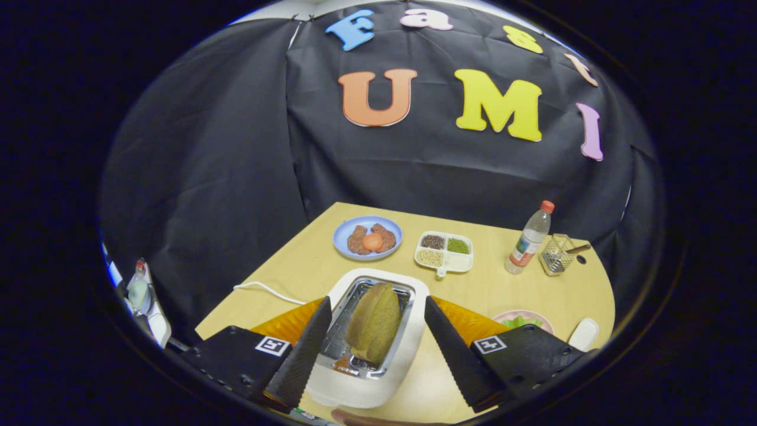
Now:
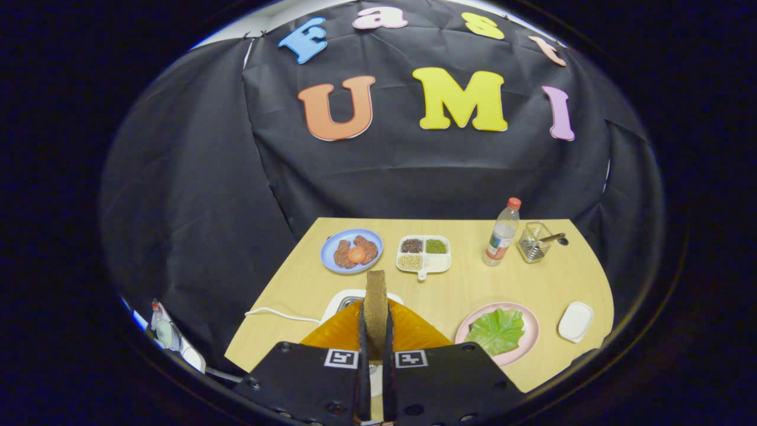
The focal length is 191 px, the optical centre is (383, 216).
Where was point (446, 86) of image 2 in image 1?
[486, 89]
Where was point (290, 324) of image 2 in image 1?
[280, 305]
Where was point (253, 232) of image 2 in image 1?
[265, 208]
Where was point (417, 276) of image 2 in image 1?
[436, 272]
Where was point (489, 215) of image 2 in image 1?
[512, 225]
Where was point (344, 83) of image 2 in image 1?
[386, 73]
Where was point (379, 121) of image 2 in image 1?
[416, 114]
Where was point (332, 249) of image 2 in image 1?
[346, 233]
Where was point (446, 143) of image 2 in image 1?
[479, 145]
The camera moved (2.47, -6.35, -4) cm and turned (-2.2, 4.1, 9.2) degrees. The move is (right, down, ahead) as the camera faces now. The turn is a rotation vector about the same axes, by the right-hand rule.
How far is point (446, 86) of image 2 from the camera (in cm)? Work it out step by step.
In image 1: (486, 89)
Lens distortion: too large to triangulate
Depth ~ 51.0 cm
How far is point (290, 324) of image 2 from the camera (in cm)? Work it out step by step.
In image 1: (280, 305)
Lens distortion: too large to triangulate
Depth ~ 35.8 cm
